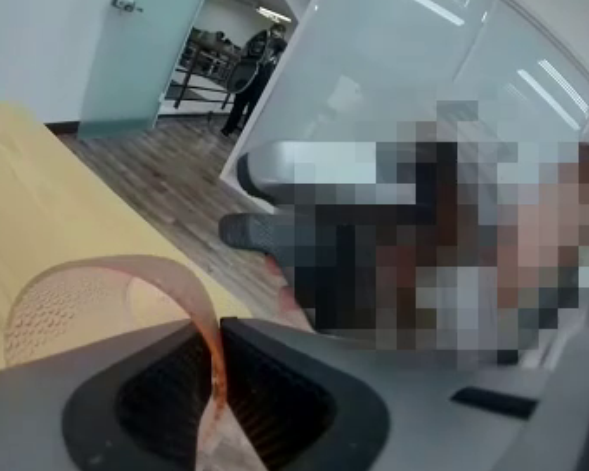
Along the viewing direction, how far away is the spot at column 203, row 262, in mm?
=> Looks like 1385 mm.
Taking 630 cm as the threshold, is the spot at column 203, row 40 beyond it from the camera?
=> Nope.
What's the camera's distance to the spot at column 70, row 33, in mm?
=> Approximately 822 mm.
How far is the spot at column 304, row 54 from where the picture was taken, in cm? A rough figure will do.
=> Its depth is about 166 cm.
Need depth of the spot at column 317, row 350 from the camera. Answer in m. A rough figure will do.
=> The camera is 0.09 m from the spot at column 317, row 350.
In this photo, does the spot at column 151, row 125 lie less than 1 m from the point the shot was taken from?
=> Nope.
